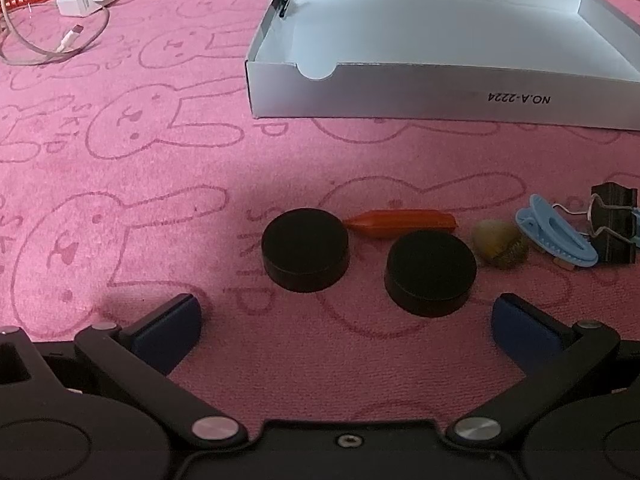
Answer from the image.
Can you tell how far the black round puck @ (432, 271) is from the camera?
15.8 cm

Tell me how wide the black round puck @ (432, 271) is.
3.2 cm

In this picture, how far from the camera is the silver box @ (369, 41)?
31.8 cm

